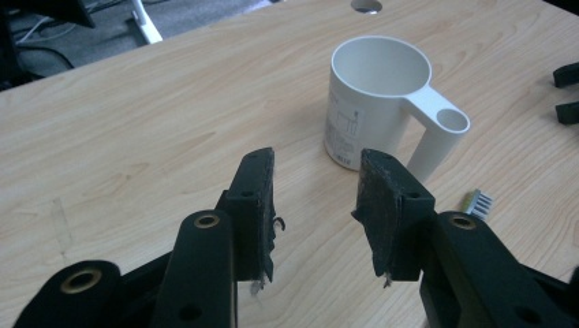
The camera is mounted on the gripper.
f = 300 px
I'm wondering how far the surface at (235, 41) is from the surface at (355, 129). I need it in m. ~0.257 metres
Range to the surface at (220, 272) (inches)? ~2.2 inches
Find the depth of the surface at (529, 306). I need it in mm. ~48 millimetres
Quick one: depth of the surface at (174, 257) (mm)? ~61 millimetres
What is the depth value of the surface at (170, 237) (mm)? ~246 millimetres
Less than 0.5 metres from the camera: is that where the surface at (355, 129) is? yep
